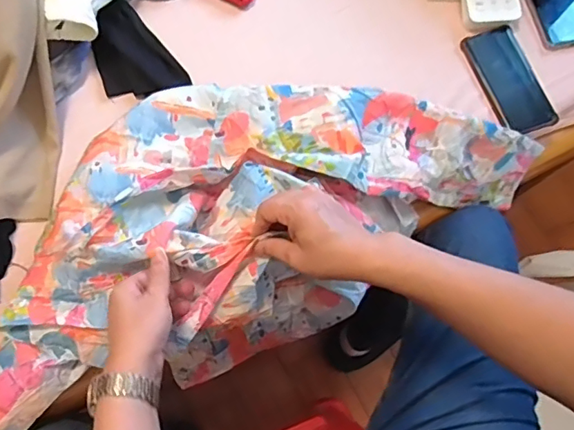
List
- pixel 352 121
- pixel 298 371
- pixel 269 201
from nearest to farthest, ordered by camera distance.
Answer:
1. pixel 269 201
2. pixel 352 121
3. pixel 298 371

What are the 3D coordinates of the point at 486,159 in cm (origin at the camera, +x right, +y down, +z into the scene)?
(27.1, -7.4, 75.0)

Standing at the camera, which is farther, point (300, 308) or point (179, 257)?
point (300, 308)

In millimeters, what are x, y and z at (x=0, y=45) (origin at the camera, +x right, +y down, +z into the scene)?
(-336, -199, 574)

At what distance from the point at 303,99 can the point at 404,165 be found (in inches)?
6.18

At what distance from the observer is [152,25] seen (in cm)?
78.3

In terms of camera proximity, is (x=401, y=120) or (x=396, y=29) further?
(x=396, y=29)

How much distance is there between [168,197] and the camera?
627 millimetres

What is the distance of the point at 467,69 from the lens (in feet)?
2.577

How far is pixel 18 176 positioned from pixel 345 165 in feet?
1.364

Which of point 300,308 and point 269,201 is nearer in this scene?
point 269,201

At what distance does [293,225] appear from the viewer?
508mm

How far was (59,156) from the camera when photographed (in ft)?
2.213

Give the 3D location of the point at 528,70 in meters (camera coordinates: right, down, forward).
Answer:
(0.331, -0.200, 0.778)

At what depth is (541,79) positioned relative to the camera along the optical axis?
781 mm

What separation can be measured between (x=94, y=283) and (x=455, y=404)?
1.453ft

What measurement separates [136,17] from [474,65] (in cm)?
49.1

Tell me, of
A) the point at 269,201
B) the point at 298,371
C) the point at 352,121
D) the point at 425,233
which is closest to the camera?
the point at 269,201

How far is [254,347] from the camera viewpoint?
27.75 inches

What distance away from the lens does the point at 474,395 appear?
59.8cm

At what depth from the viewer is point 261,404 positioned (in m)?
1.113

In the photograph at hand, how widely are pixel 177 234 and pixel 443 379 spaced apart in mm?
350

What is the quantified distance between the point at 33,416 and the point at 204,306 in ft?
0.827
